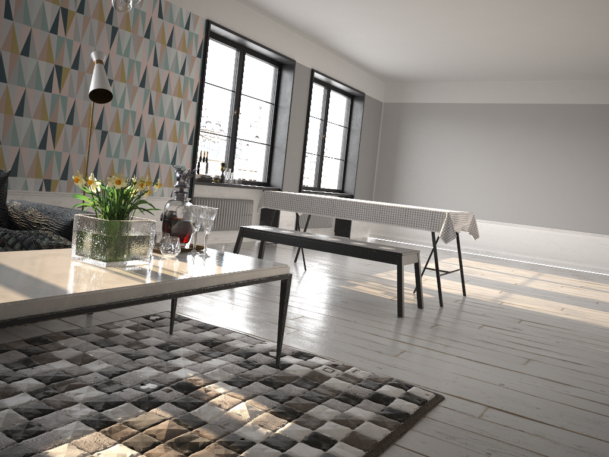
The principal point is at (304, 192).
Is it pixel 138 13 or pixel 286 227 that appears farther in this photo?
pixel 286 227

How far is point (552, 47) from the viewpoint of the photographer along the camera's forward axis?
6.88 meters

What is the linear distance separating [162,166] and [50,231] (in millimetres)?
2637

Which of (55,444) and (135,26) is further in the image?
(135,26)

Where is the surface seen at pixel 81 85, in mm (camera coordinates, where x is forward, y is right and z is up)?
(4714, -1995, 954)

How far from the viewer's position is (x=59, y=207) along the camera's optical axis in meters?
3.19

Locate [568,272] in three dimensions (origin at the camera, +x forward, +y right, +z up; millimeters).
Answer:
(7814, 3917, -1183)

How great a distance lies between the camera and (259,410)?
197 cm

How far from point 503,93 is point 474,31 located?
282 cm

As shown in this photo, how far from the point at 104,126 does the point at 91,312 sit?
149 inches

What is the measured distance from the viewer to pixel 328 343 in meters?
2.99

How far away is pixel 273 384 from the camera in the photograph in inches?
88.4

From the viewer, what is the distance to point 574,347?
3481 mm

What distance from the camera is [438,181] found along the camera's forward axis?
956 centimetres

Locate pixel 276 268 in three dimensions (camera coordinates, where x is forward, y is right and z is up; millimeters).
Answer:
(2354, -124, -338)

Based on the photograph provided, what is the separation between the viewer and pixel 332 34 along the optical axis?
7.30 metres

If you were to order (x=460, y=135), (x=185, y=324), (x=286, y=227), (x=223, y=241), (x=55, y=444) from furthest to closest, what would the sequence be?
(x=460, y=135), (x=286, y=227), (x=223, y=241), (x=185, y=324), (x=55, y=444)

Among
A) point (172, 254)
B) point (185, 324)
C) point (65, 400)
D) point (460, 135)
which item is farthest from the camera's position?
point (460, 135)

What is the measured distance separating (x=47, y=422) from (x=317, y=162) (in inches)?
285

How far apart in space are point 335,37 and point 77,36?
380 centimetres

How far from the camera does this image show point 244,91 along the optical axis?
54818mm

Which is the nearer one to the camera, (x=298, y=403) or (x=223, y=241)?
(x=298, y=403)

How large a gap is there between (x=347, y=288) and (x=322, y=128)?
177 inches
